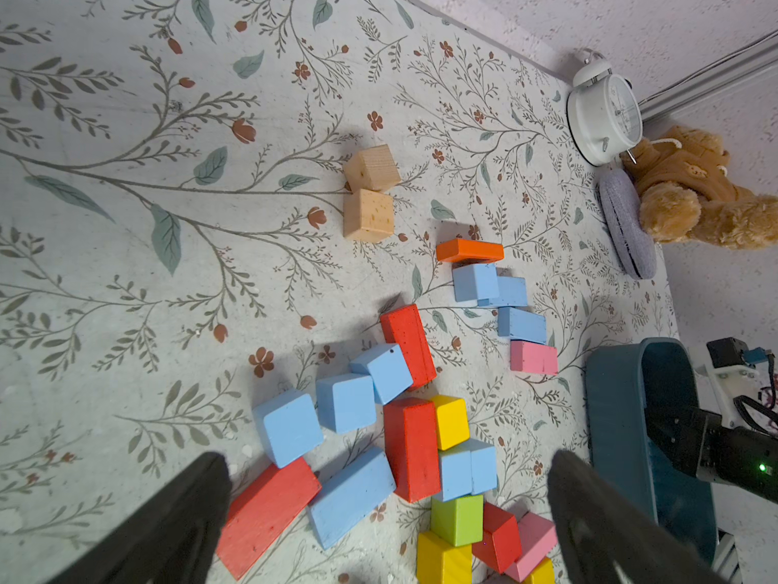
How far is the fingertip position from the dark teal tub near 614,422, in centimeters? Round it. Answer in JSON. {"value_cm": 40}
